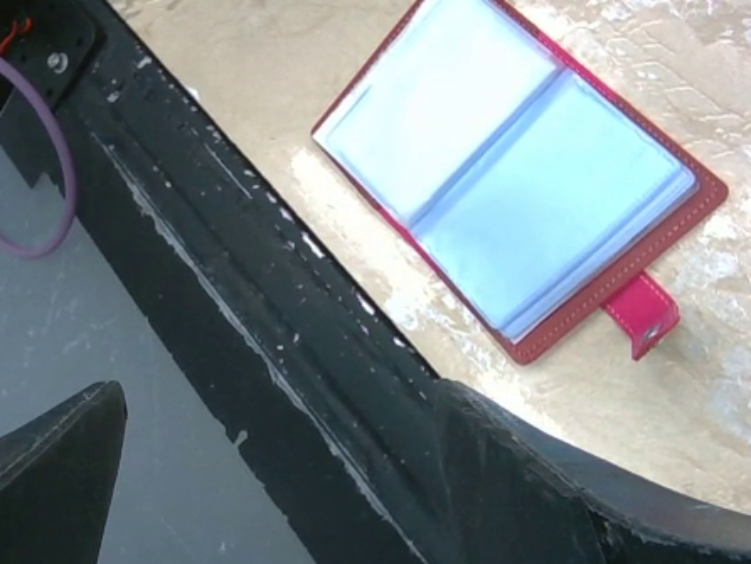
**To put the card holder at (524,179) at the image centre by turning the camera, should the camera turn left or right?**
right

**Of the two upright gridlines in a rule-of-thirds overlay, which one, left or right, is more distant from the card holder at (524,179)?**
left

